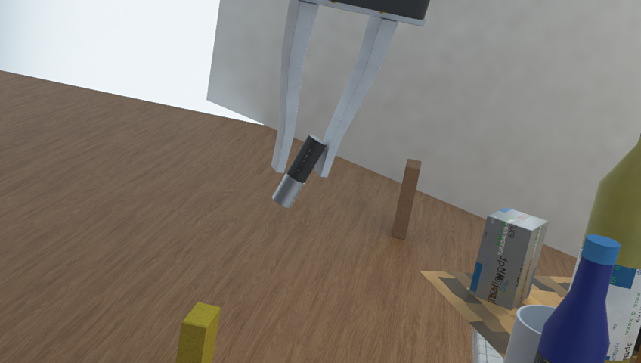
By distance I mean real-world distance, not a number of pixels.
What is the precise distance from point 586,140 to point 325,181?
1.404 meters

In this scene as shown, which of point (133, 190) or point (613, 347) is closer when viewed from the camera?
point (613, 347)

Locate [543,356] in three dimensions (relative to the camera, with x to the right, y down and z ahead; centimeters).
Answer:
(20.5, 16.0, 74.8)

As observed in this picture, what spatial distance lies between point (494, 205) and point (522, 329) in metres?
3.561

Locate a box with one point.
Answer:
(508, 257)

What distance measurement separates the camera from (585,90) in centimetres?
391.6

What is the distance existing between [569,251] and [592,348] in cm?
346.3

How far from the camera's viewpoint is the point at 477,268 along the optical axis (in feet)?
3.795

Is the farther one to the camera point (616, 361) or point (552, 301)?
point (552, 301)

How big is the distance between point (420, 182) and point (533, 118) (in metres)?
0.814

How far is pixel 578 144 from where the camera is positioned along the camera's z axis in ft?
12.997

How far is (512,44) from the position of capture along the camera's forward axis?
4187 mm

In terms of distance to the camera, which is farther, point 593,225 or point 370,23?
point 593,225

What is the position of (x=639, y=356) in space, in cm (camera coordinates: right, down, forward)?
(40.3, 22.1, 103.3)

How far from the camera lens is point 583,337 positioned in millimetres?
725

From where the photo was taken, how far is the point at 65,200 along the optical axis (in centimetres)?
354.3

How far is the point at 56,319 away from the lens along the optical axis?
2533 mm

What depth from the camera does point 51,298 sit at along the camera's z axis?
2.662 meters
